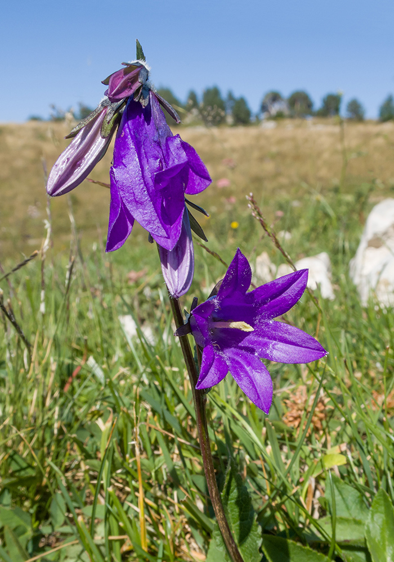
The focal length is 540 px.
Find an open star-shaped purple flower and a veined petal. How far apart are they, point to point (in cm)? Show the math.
Open star-shaped purple flower: at (250, 331), depth: about 15.6 cm
Veined petal: at (144, 169), depth: about 13.8 cm
Difference in the image plane: about 5.2 cm
Depth difference = 15.6 - 13.8 = 1.8 cm
Straight-line distance = sqrt(difference in the image plane^2 + depth difference^2) = sqrt(5.2^2 + 1.8^2) = 5.5 cm
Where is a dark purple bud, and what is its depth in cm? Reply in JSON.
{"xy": [79, 157], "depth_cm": 14.5}
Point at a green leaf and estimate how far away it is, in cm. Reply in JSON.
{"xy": [345, 530], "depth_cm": 19.3}
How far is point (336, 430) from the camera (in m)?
0.25
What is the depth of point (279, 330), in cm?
15.2
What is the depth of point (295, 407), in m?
0.25
